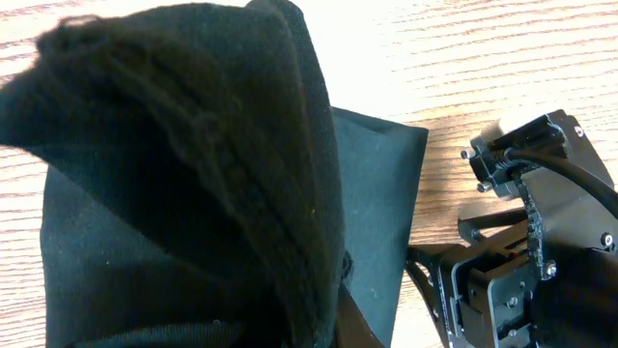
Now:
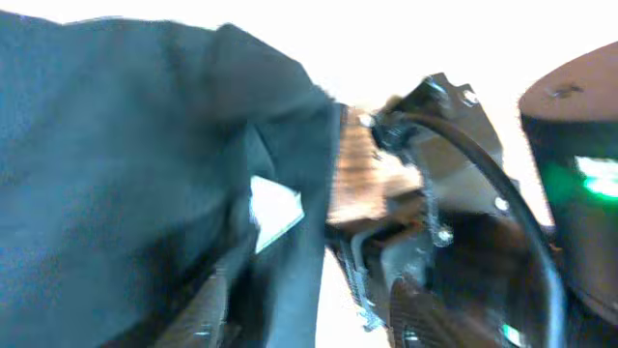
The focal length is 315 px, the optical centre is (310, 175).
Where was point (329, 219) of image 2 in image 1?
[406, 241]
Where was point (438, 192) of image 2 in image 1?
[548, 228]
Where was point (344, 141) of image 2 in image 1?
[424, 165]
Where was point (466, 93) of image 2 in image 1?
[576, 128]
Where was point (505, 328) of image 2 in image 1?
out of view
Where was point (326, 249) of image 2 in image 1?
[402, 271]
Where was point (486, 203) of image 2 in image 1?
[591, 238]
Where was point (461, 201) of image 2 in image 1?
[569, 238]
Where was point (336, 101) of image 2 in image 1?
[419, 126]
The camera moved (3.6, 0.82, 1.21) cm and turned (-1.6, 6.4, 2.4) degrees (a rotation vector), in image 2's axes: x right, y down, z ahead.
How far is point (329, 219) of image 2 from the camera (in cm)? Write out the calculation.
Match in image 1: (406, 241)
Lens distortion: small
Without the rotation = (406, 241) rotated by (1.6, -6.4, -2.4) degrees = (371, 227)
Parallax in x = 371 - 329 = 42 px
Pixels from centre = 371 - 310 = 61 px
Depth = (focal length · move right - pixels from centre · move ahead) / parallax = (315 · 3.6 - 61 · 1.21) / 42 = (1134 - 73.81) / 42 = 1060.19 / 42 = 25.2 cm
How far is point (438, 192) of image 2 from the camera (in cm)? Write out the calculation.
Match in image 1: (548, 228)
Lens distortion: small
Without the rotation = (548, 228) rotated by (1.6, -6.4, -2.4) degrees = (498, 207)
Parallax in x = 498 - 438 = 60 px
Pixels from centre = 498 - 310 = 188 px
Depth = (focal length · move right - pixels from centre · move ahead) / parallax = (315 · 3.6 - 188 · 1.21) / 60 = (1134 - 227.48) / 60 = 906.52 / 60 = 15.1 cm
